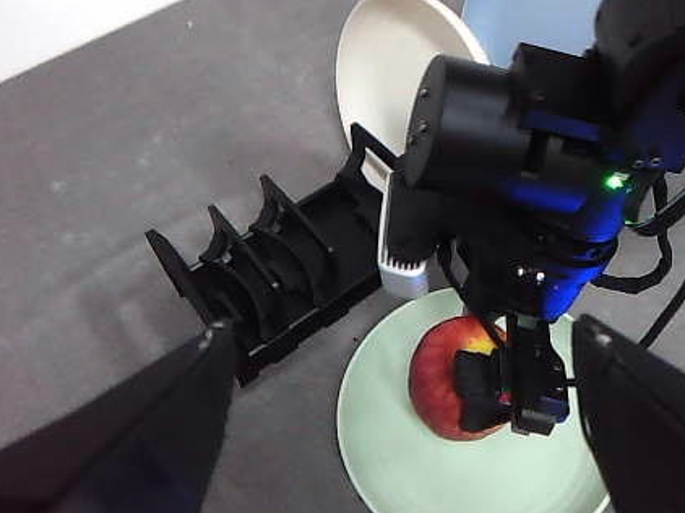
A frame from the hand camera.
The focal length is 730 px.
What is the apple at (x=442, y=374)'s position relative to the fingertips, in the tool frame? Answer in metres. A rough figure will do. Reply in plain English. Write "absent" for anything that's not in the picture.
The gripper-frame move from the fingertips to the apple at (x=442, y=374) is 0.03 m to the right, 0.22 m down and 0.31 m forward.
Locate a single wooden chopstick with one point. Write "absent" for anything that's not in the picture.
absent
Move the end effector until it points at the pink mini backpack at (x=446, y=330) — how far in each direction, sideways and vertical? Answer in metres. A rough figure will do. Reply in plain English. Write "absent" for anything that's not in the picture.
absent
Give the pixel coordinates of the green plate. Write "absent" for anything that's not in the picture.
(x=426, y=484)
